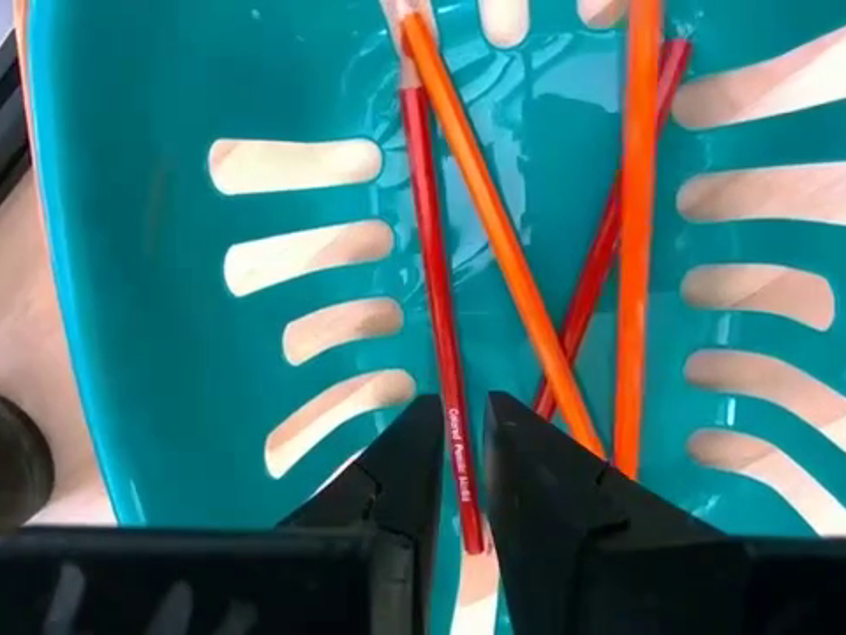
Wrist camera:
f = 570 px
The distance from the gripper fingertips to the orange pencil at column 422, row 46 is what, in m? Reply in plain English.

The gap from the gripper tips to the orange pencil at column 422, row 46 is around 0.112 m.

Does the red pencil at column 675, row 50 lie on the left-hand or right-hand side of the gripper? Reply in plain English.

With the gripper as reference, the red pencil at column 675, row 50 sits to the right.

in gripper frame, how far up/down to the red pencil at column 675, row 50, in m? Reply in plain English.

The up/down offset of the red pencil at column 675, row 50 from the tool axis, in the end effector's frame, is 0.073 m up.

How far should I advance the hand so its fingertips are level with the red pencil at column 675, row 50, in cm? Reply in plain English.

The along-axis distance from the fingertips to the red pencil at column 675, row 50 works out to 7.4 cm.

